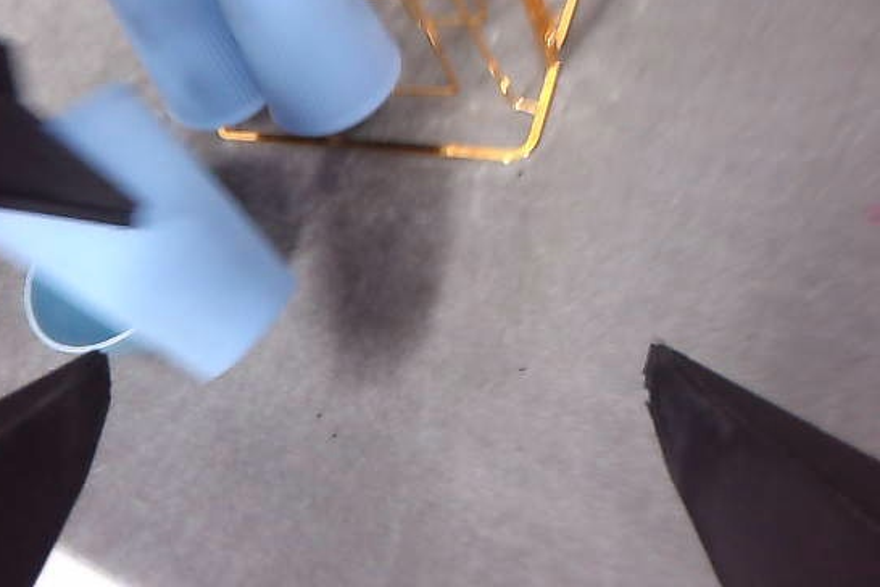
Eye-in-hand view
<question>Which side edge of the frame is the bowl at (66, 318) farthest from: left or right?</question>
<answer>Right.</answer>
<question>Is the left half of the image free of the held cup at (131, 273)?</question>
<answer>No.</answer>
